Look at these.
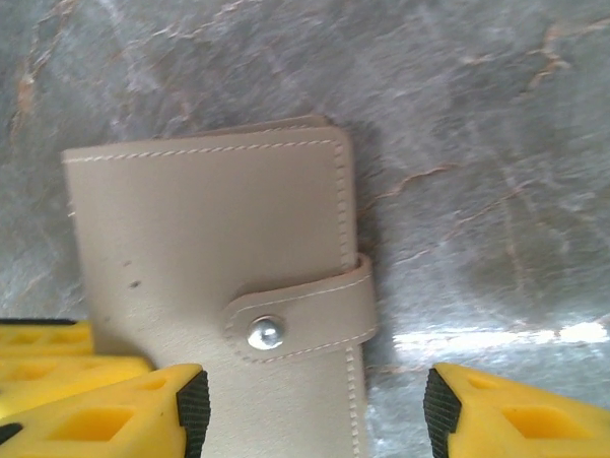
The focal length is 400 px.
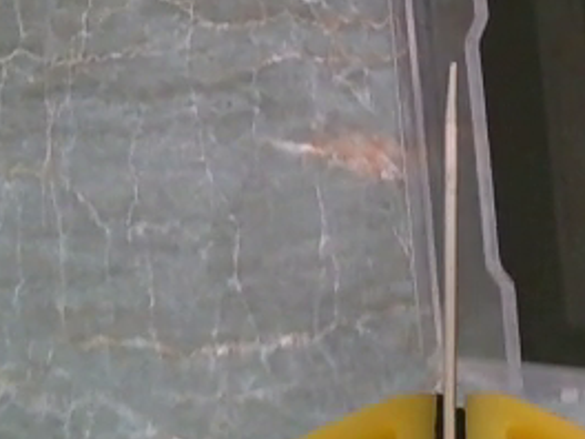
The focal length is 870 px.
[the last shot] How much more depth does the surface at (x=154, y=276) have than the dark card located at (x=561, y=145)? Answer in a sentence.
The surface at (x=154, y=276) is 52 mm farther back.
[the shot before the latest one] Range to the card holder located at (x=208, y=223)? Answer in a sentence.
It's roughly 108 mm from the lens.
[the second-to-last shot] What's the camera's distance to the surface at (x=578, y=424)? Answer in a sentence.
It's 62 mm away.
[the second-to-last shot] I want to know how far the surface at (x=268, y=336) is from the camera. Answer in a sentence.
I'd estimate 110 mm.
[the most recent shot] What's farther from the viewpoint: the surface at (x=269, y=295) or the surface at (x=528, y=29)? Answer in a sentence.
It would be the surface at (x=269, y=295).
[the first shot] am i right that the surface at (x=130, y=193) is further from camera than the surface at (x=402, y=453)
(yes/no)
no
